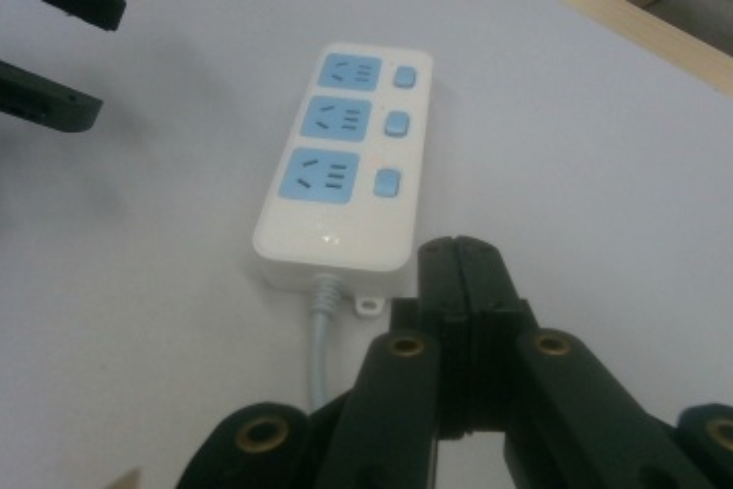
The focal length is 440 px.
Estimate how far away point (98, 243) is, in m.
0.218
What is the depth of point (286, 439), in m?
0.057
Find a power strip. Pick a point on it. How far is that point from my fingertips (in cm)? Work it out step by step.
Where the fingertips would meet: at (449, 278), depth ~ 11.2 cm
Power strip: at (334, 229), depth ~ 19.8 cm
Forward = object depth - fingertip depth = 19.8 - 11.2 = 8.6 cm
Right of the fingertips ~ -4.4 cm
Down from the fingertips ~ -1.6 cm
Straight-line distance = sqrt(forward**2 + right**2 + down**2) = sqrt(8.6**2 + (-4.4)**2 + (-1.6)**2) = 9.8 cm
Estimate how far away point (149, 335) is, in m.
0.195
